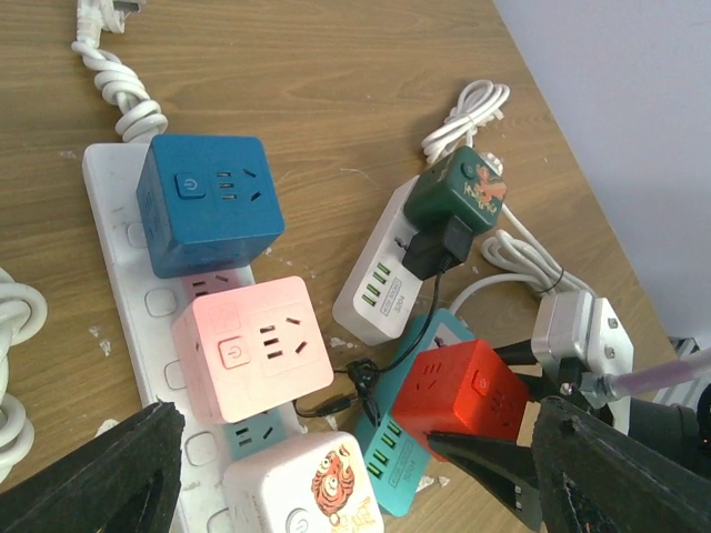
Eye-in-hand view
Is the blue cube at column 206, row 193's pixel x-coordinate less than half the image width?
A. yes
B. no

A. yes

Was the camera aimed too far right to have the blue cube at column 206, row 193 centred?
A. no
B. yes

B. yes

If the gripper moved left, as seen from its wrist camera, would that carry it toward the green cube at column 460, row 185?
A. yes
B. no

B. no

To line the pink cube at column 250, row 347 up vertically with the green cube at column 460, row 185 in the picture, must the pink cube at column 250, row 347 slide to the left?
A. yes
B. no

B. no

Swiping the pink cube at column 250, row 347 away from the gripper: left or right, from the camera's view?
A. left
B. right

A. left

